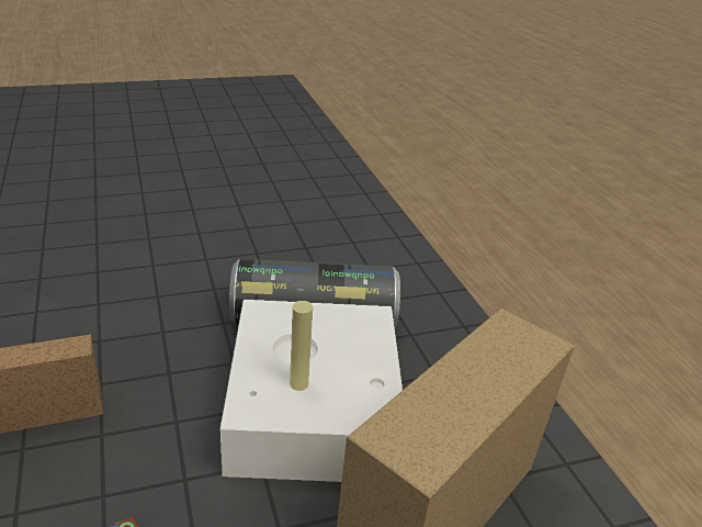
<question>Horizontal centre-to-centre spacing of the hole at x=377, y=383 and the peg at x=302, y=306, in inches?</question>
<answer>2 inches</answer>
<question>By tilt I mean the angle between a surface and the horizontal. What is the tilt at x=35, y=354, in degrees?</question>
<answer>0 deg</answer>
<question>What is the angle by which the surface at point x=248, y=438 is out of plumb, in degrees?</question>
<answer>0 deg</answer>
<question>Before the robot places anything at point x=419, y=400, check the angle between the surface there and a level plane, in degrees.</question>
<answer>0 deg</answer>
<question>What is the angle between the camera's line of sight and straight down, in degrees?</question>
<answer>57 deg</answer>
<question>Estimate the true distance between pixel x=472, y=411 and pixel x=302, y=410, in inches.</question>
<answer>5 inches</answer>
